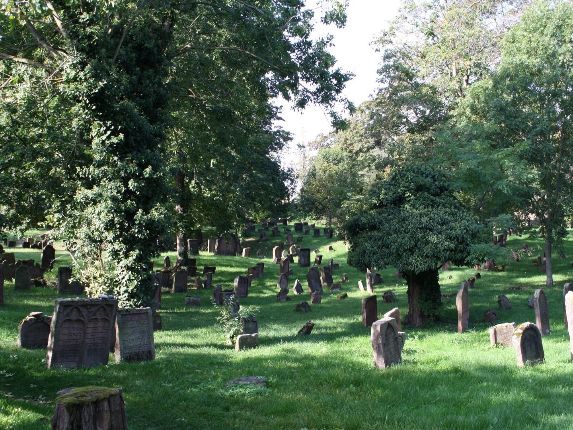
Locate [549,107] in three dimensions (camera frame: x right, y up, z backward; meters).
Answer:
(12.02, 4.91, -20.65)

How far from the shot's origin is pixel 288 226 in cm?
4634

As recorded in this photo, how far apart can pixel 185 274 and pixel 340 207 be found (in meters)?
8.17

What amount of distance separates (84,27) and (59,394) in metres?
10.7

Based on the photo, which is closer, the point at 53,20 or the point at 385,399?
the point at 385,399

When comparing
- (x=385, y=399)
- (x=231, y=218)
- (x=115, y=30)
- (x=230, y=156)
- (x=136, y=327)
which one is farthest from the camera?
(x=231, y=218)

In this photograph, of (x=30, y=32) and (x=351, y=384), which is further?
(x=30, y=32)

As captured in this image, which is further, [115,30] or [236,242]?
[236,242]

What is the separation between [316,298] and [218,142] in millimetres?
7421

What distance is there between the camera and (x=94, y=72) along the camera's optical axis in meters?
11.6

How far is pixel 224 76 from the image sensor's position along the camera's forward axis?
57.5 feet

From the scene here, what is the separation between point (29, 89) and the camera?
12.4 m

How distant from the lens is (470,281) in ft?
68.5

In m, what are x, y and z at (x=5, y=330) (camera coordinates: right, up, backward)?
(-6.33, -2.60, -10.25)

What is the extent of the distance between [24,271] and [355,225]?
11.9 m

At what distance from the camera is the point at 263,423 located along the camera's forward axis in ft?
18.2

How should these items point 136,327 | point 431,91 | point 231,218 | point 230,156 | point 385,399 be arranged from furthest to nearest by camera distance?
point 431,91 → point 231,218 → point 230,156 → point 136,327 → point 385,399

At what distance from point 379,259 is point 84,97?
9192 millimetres

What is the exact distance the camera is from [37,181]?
13470 millimetres

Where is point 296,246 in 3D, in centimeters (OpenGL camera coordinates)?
(74, -228, -3309)

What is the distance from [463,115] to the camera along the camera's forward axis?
22945 millimetres

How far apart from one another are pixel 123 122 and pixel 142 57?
237 cm

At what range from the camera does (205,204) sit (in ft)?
73.7
